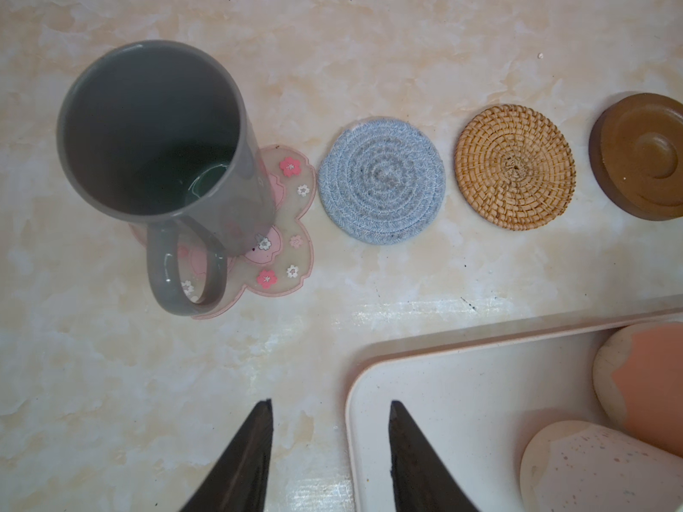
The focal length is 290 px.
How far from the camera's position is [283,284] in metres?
0.23

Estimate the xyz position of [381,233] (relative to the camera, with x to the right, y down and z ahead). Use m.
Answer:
(0.033, -0.017, 0.238)

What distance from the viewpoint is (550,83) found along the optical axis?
0.28m

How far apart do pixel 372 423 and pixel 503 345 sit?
0.12 metres

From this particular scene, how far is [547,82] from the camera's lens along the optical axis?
27.5 cm

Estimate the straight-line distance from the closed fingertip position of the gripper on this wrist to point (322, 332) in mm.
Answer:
132

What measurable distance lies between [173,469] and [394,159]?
281 millimetres

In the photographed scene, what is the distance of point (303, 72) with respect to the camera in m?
0.26

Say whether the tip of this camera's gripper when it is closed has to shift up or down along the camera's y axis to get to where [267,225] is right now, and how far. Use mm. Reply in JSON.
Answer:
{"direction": "up", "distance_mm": 71}

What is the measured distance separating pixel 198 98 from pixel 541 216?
0.27 m

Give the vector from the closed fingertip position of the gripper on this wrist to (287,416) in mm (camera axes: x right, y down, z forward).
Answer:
(-38, 64, 121)

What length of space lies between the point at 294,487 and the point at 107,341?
17.4cm

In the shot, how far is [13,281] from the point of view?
21.4cm

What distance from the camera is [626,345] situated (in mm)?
212

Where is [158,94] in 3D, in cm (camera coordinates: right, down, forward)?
(-9.8, -8.0, 14.7)

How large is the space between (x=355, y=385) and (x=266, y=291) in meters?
0.10

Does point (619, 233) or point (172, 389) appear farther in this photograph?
point (619, 233)

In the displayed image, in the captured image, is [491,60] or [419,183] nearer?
[419,183]

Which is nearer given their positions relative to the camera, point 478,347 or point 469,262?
point 478,347

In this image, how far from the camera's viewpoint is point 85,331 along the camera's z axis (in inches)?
8.38

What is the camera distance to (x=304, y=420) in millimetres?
217

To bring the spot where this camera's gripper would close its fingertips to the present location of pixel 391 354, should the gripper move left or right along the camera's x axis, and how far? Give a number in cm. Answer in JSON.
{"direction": "right", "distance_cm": 4.2}

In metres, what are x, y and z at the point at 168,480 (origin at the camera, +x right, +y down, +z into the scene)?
(-0.125, 0.152, 0.204)

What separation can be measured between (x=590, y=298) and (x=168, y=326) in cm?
34.4

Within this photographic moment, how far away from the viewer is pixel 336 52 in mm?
263
